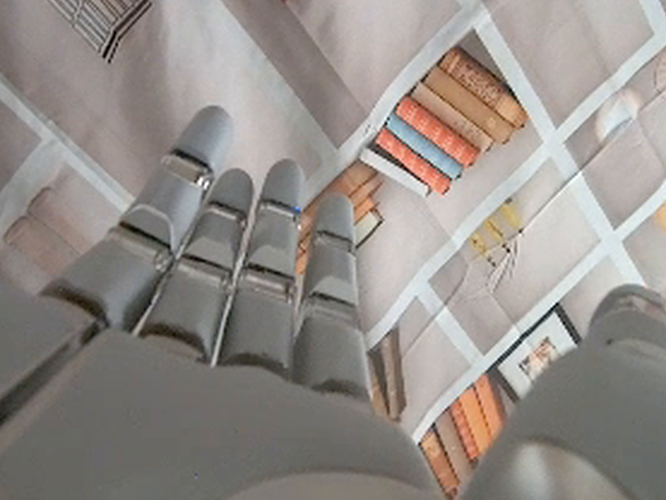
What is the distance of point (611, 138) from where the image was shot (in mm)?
580

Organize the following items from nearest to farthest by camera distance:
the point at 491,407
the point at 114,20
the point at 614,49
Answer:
the point at 114,20
the point at 614,49
the point at 491,407

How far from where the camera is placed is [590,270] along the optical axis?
0.625 meters

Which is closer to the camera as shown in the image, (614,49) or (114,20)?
(114,20)

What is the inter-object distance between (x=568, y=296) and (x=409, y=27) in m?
0.343

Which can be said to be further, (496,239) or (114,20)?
(496,239)

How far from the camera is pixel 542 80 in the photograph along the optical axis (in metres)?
0.546

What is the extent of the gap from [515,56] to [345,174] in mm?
203

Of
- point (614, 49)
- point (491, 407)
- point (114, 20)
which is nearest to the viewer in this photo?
point (114, 20)

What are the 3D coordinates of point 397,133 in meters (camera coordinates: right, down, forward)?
(0.065, -0.108, 0.534)

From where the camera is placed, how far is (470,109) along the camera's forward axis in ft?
1.782

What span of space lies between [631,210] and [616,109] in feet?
0.363

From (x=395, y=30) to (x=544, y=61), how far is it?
159 millimetres

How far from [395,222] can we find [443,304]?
0.113 metres

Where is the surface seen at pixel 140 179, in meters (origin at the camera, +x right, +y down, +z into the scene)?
(-0.181, -0.062, 0.498)

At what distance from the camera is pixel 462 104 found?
1.773 ft

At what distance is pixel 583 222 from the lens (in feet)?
1.982

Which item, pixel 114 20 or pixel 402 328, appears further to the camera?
pixel 402 328

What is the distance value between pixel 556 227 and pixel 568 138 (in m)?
0.091

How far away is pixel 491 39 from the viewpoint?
0.525m

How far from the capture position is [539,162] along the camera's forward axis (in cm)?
57.3

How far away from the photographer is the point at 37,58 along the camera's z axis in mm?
451

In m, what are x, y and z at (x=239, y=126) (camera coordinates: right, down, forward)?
(-0.089, -0.108, 0.502)
